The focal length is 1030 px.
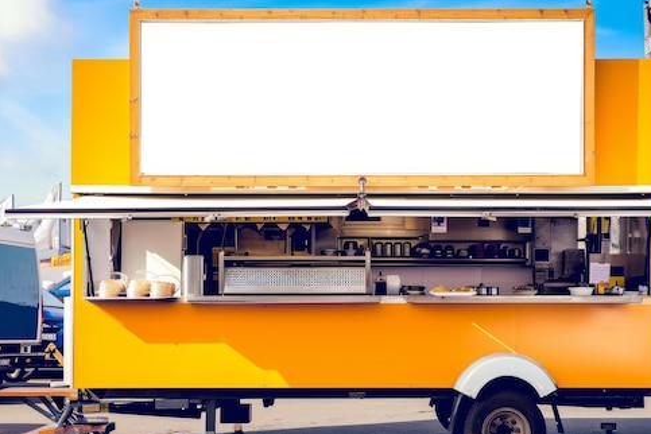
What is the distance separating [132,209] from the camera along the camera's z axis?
386 inches

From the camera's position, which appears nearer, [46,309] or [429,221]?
[429,221]

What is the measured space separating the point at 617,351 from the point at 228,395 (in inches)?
153

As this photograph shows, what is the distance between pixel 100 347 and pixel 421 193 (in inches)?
139

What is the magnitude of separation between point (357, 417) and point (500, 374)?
497cm

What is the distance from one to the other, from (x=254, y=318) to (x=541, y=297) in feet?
9.35

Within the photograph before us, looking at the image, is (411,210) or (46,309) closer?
(411,210)

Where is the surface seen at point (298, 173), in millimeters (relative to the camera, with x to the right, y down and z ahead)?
(-268, -436, 10308)

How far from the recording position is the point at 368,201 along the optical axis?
392 inches

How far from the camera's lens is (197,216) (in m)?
9.92

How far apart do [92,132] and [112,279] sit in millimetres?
1496

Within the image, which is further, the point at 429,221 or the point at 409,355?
the point at 429,221

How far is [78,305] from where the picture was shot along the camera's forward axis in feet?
34.0

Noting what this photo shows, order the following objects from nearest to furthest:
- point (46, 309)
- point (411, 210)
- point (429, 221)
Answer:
point (411, 210) → point (429, 221) → point (46, 309)

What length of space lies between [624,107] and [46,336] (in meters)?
11.1

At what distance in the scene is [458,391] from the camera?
9969 millimetres

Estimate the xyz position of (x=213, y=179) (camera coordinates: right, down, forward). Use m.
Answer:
(-1.11, -0.37, 10.33)

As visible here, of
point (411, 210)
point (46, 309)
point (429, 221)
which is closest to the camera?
point (411, 210)

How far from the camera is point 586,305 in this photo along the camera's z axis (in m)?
10.2

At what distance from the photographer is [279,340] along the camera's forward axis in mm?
10275

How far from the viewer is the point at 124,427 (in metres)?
13.4

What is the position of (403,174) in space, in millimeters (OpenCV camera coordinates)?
(778, -423, 10279)

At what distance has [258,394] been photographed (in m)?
10.3
